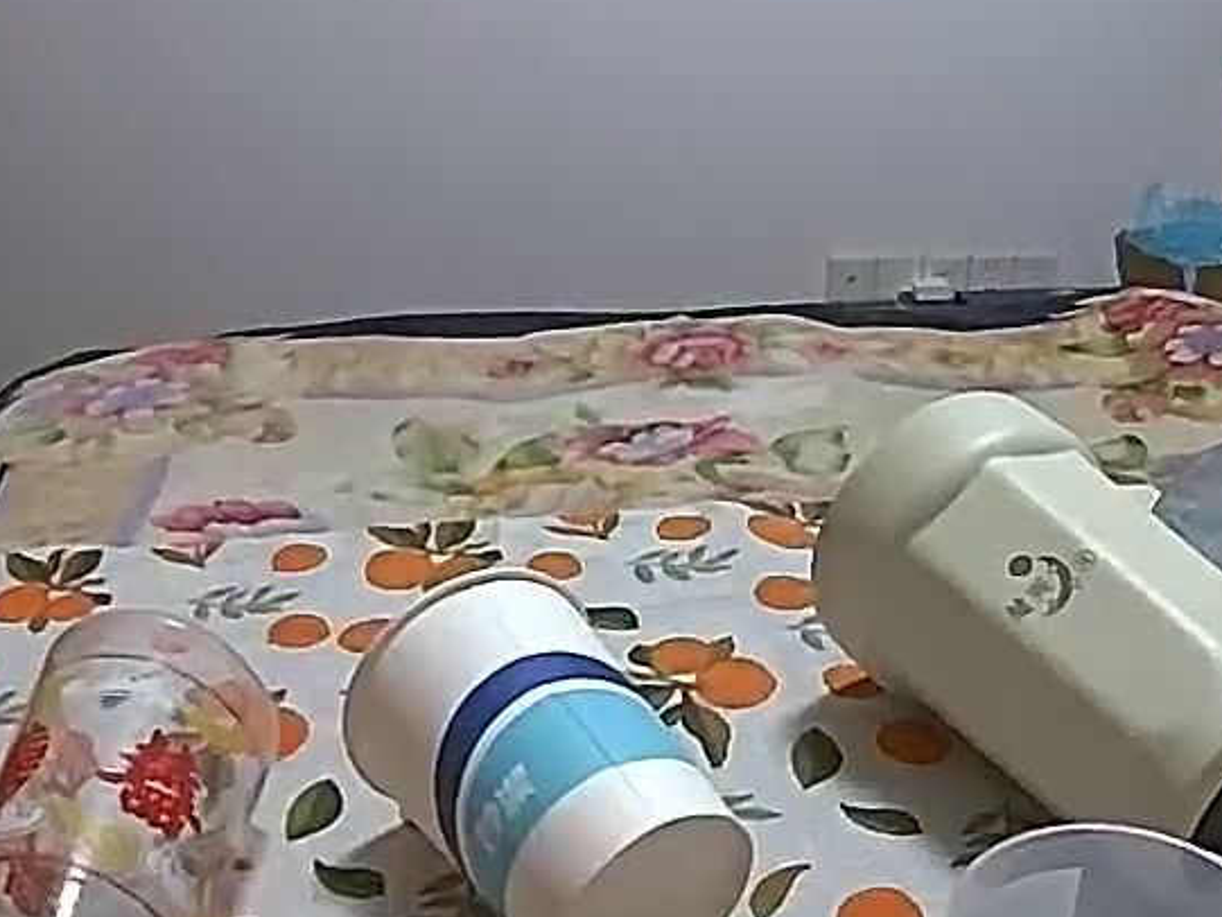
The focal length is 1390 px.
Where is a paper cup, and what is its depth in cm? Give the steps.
Position in the image: (500, 723)
Endpoints: (462, 868), (639, 694)
Size in the image = √((639 - 462)² + (868 - 694)²) = 248 px
Physical size ≈ 5.5 cm
Depth = focal length × physical size / size in the image = 1390 × 5.5 / 248 = 30.8 cm
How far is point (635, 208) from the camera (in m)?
2.223
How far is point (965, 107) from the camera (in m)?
2.235
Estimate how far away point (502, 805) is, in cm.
28.8
